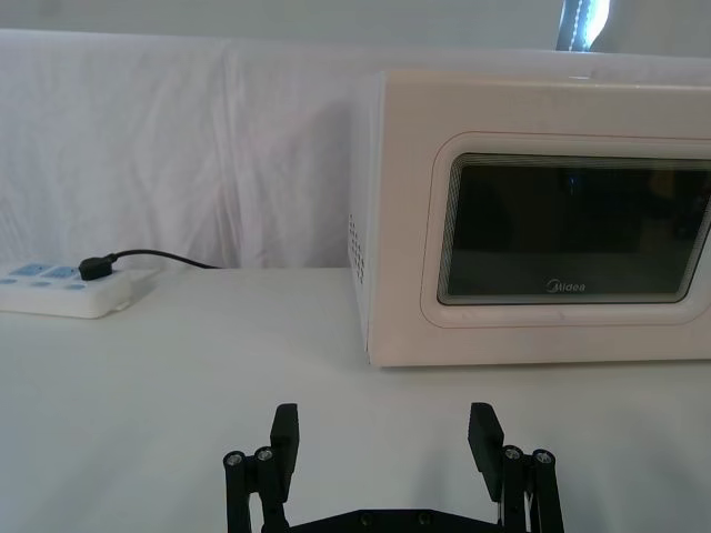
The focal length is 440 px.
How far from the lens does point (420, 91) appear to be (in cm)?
29.7

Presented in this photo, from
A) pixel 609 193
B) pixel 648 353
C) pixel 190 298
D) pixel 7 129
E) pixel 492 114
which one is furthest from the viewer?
pixel 7 129

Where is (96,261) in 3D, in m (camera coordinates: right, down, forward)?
(-0.301, -0.005, 0.501)

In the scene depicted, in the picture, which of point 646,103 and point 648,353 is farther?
point 648,353

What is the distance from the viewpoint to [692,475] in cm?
29.4

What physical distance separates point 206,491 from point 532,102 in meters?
0.337

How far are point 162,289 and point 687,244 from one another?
1.833 ft

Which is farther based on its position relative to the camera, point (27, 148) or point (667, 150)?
point (27, 148)

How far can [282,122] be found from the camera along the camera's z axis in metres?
0.624

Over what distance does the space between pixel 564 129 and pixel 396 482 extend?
272mm

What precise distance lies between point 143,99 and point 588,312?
1.982 feet

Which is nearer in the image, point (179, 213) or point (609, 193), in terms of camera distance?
point (609, 193)

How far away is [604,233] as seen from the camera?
36.3 cm

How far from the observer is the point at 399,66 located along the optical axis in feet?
2.013

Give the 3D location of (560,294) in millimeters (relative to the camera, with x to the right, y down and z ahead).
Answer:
(175, 25, 383)

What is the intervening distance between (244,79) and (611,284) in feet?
1.687

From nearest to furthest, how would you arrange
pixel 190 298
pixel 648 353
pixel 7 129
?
1. pixel 648 353
2. pixel 190 298
3. pixel 7 129

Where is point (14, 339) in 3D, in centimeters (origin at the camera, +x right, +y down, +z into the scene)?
(-33.9, 7.2, 42.9)

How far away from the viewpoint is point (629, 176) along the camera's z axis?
1.124ft

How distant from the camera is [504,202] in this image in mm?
341

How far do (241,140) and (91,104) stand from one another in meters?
0.204

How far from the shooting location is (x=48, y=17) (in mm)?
690

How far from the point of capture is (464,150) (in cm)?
31.7
